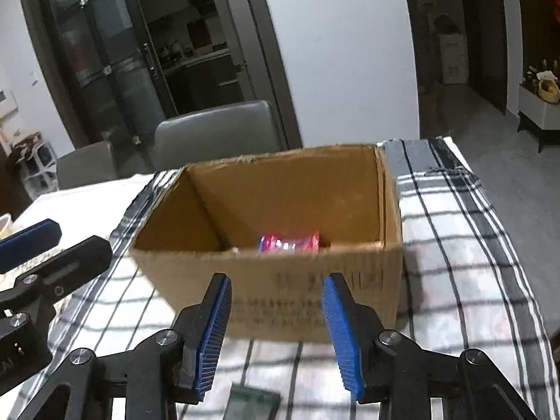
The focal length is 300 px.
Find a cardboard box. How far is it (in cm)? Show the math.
Position in the image: (338, 193)
Endpoints: (257, 156), (276, 339)
Size in the image = √((276 - 257)² + (339 - 156)²) = 184 px
Physical size ≈ 19.9 cm
Depth = focal length · physical size / size in the image = 300 · 19.9 / 184 = 32.4 cm
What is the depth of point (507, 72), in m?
1.802
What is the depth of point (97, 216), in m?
0.662
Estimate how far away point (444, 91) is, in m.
2.660
